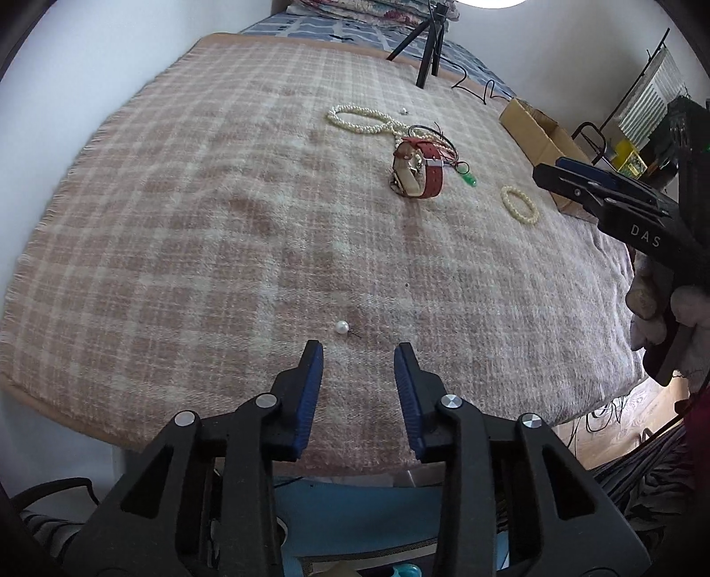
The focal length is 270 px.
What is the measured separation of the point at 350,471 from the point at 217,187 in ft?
0.768

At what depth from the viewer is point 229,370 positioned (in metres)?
0.148

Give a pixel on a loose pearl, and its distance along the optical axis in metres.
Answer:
(341, 328), 0.178 metres

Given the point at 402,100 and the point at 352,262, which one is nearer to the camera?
the point at 352,262

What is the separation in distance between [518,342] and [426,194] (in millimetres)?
153

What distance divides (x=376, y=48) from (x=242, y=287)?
0.749 metres

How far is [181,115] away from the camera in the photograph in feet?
0.764

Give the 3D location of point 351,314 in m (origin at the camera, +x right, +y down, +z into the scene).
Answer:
(-0.003, 0.024, 0.184)

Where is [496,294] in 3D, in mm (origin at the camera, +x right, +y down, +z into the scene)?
(124, 13, 220)

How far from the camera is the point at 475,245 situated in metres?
0.241

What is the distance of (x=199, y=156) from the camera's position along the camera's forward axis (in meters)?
0.213

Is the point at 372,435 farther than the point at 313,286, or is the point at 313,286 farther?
the point at 313,286

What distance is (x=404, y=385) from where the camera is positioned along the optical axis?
0.093 m

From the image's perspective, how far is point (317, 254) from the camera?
19.8 cm

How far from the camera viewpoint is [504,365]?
0.625ft

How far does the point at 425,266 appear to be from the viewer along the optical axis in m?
0.216

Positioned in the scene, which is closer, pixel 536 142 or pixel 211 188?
pixel 211 188

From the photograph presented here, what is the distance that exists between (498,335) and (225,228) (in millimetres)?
234
